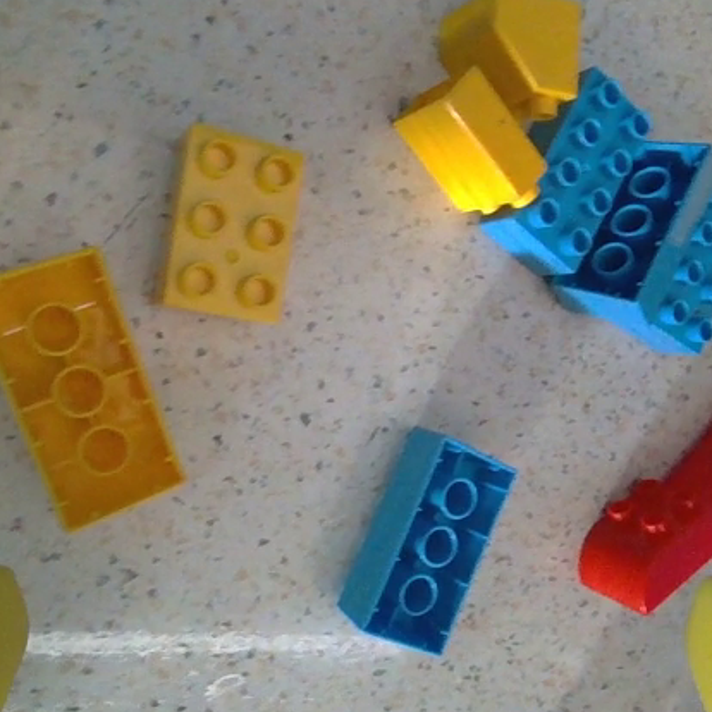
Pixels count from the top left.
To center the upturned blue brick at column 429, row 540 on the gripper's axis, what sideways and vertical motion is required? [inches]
Right 0.9 inches and down 3.0 inches.
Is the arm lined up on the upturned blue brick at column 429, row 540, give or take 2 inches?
No.
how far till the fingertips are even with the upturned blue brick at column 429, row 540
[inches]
3.8 inches.
